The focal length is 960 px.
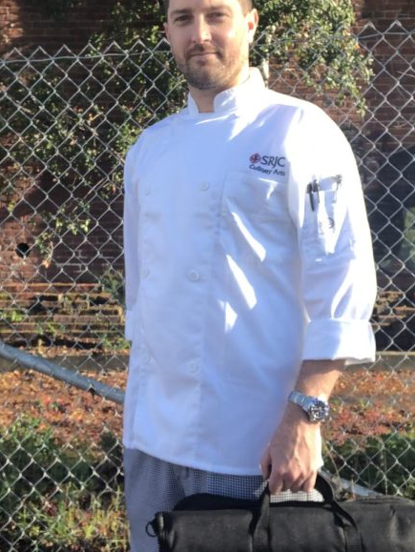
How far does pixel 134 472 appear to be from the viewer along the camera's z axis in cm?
233

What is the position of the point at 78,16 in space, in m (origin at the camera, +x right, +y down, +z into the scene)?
(-1.22, -2.45, 8.96)

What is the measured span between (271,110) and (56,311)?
4.91 metres

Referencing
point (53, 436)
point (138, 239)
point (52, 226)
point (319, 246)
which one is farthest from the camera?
point (52, 226)

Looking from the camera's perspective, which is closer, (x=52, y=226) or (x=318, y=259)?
(x=318, y=259)

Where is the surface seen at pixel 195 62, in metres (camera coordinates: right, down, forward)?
(-0.03, -0.49, 2.20)

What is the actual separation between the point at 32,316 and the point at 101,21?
10.6 feet

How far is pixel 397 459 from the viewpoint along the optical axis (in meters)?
3.71

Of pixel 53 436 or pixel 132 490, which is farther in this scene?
pixel 53 436

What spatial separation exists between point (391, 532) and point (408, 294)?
5.87m

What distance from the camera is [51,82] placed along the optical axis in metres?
7.28

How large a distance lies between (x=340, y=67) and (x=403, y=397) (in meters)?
3.07

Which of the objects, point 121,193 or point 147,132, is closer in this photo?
point 147,132

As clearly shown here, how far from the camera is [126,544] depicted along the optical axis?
11.4ft

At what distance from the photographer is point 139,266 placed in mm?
2438

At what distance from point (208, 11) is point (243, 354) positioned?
78 centimetres

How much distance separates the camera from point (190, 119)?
90.6 inches

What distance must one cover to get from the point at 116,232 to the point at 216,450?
5.71 meters

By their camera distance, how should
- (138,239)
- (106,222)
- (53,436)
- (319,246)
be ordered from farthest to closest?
(106,222) → (53,436) → (138,239) → (319,246)

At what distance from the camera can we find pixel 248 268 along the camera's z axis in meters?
2.13

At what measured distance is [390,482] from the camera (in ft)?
12.2

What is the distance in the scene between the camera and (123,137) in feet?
21.2

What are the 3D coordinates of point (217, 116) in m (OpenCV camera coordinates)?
(0.02, -0.37, 2.23)
